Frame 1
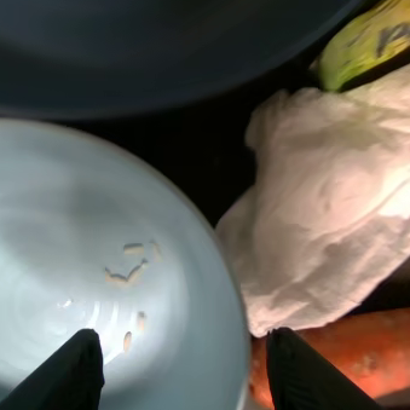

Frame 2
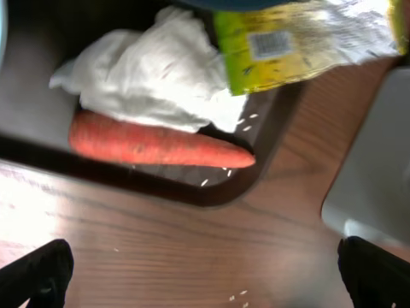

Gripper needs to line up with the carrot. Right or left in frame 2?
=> Left
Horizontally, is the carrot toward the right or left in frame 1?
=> Right
